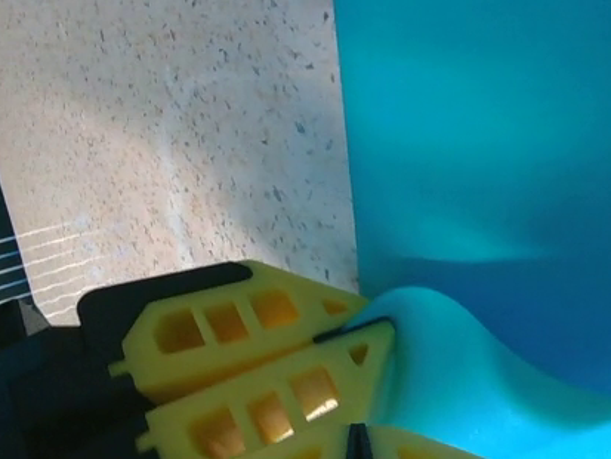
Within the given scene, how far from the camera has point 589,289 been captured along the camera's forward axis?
0.327 ft

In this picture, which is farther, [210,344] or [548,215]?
[210,344]

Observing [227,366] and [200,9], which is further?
[200,9]

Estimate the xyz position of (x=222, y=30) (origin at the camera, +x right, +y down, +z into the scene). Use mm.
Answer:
(-25, -60, 177)

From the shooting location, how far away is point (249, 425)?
0.12 metres

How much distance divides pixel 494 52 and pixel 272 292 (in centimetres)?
7.3

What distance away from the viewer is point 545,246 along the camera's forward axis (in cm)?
10.5

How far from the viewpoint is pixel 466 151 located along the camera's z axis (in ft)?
0.37

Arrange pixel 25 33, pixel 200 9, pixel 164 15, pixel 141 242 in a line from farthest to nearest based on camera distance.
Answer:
pixel 25 33 → pixel 141 242 → pixel 164 15 → pixel 200 9

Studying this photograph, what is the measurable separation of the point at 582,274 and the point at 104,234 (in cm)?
30.2

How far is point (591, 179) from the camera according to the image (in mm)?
94

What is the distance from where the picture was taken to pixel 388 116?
0.424ft

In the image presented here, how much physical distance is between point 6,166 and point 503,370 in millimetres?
548

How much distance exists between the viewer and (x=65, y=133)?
0.36 metres

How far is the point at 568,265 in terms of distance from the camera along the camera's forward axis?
0.10 metres

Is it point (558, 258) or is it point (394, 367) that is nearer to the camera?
point (558, 258)

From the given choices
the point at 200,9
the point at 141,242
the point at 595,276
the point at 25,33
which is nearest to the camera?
the point at 595,276

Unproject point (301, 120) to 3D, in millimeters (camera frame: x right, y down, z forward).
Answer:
(-1, -29, 157)

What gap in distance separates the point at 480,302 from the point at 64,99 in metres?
0.29

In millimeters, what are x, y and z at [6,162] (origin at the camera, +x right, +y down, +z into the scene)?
(-274, -62, 552)

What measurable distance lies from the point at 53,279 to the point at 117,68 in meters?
0.33

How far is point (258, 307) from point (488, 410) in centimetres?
5.8

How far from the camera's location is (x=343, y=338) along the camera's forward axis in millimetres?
134
